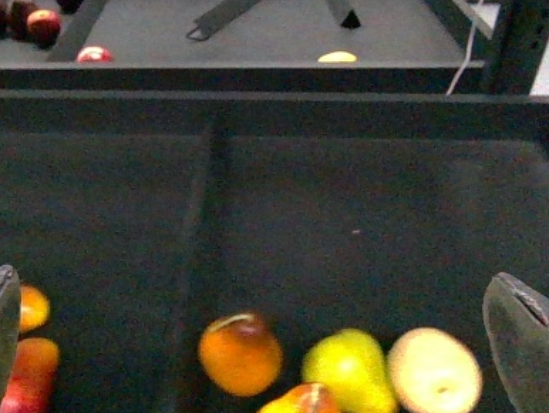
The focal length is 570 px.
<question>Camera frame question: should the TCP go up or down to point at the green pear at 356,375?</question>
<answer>down</answer>
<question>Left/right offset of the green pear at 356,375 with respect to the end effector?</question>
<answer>right by 0.124 m</answer>
